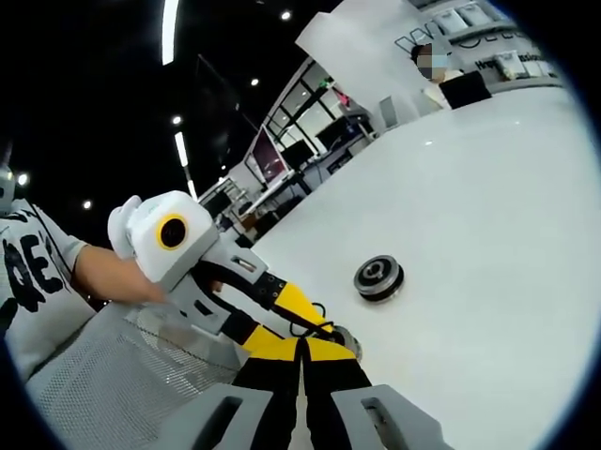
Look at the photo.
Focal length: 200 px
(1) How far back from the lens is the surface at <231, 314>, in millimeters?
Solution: 130 mm
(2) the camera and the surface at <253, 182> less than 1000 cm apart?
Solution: yes
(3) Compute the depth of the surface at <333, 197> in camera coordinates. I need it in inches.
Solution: 20.2 in
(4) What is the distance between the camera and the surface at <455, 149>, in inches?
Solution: 10.5 in
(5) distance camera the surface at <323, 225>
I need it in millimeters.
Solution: 390 mm
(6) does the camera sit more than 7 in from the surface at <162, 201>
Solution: no
